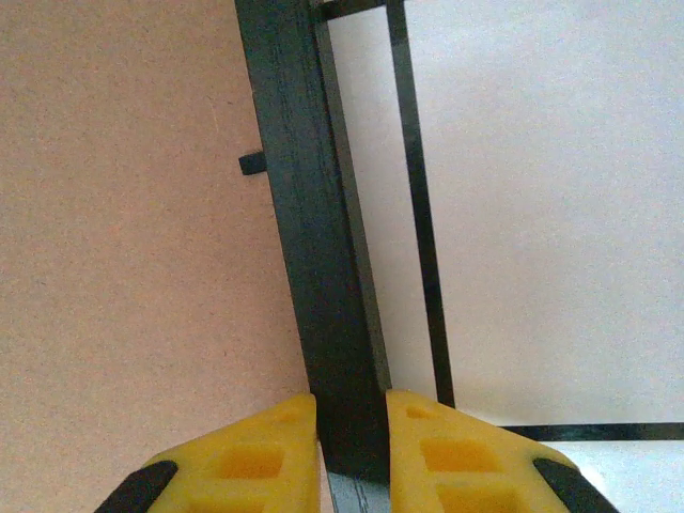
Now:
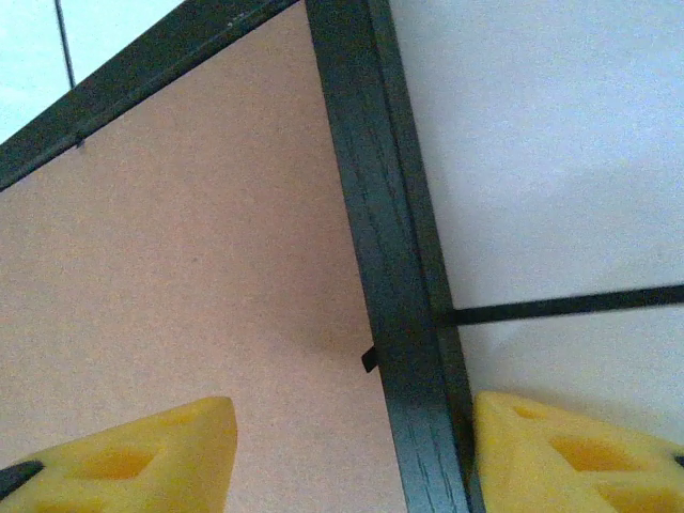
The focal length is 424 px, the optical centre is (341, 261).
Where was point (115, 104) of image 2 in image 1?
out of view
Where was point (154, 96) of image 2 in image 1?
out of view
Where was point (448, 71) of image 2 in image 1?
out of view
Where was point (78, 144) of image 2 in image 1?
out of view
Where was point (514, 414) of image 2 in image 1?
on the gripper
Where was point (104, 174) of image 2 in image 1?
out of view
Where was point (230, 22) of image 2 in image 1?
out of view
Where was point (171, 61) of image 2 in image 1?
out of view
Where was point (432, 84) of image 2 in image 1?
out of view
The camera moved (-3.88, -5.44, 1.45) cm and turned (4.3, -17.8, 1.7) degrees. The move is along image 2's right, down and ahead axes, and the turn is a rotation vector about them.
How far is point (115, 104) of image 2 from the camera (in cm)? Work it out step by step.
Same point in image 1: out of view, so can't triangulate
Estimated depth ~ 15.2 cm
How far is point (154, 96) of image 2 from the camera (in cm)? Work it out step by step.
Same point in image 1: out of view, so can't triangulate
Estimated depth ~ 14.6 cm
